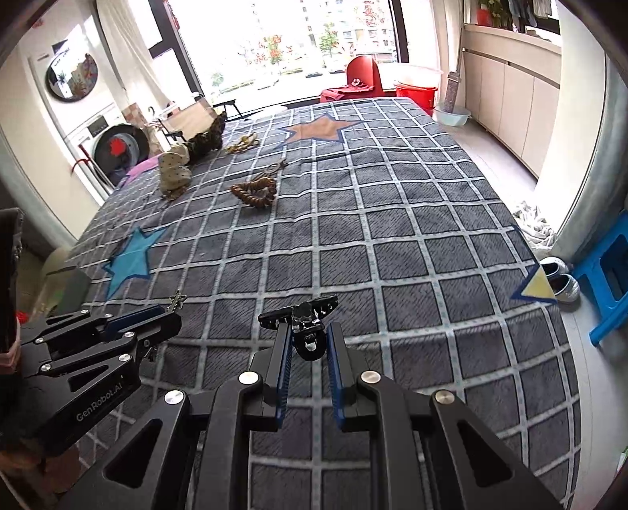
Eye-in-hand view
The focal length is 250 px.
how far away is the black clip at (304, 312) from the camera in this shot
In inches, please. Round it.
about 5 inches
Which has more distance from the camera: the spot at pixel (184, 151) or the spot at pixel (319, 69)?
the spot at pixel (319, 69)
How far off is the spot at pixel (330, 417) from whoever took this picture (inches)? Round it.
about 5 inches
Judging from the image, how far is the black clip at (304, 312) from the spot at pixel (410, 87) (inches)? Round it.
about 72 inches
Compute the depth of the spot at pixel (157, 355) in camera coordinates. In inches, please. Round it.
about 6 inches
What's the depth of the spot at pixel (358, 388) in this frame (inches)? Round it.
about 3 inches
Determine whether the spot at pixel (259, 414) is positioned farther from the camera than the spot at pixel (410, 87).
no
